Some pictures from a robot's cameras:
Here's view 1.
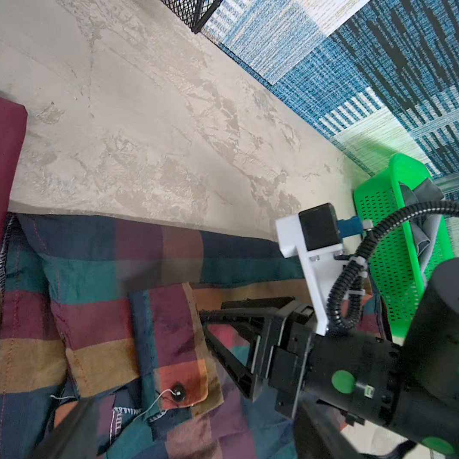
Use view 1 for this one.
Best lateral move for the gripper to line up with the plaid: left.
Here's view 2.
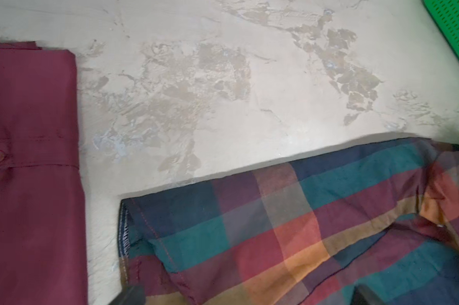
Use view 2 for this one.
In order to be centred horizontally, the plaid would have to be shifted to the left.
